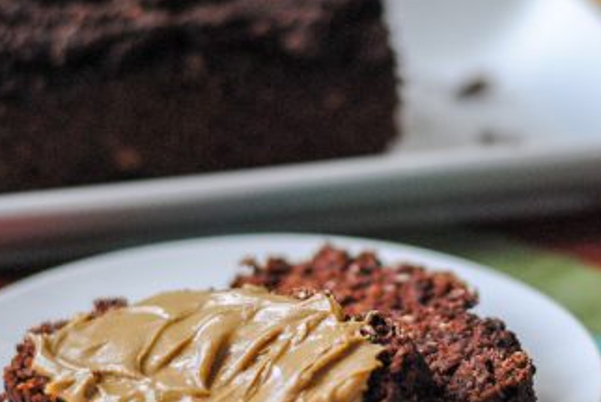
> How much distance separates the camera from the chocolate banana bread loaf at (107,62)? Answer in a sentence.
The camera depth at the chocolate banana bread loaf at (107,62) is 0.661 m.
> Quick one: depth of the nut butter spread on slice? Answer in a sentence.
In camera coordinates, the nut butter spread on slice has a depth of 0.513 m.
